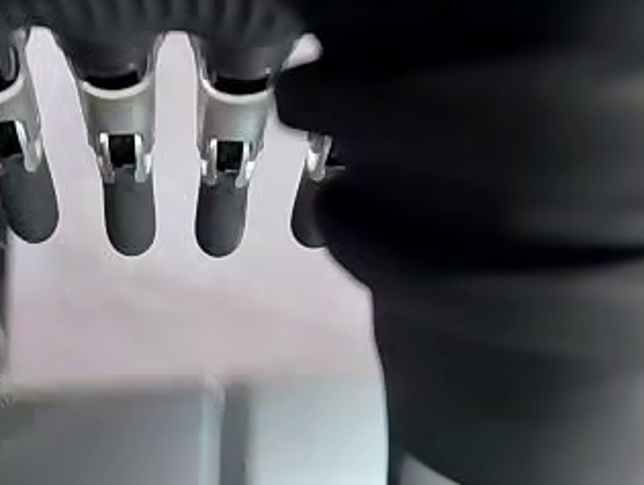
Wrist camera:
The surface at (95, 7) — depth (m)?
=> 0.074 m.
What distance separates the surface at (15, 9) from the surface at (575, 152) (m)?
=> 0.061 m.
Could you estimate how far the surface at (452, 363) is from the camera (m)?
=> 0.065 m.
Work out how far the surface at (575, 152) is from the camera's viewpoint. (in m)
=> 0.054 m.
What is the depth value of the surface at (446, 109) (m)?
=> 0.056 m.
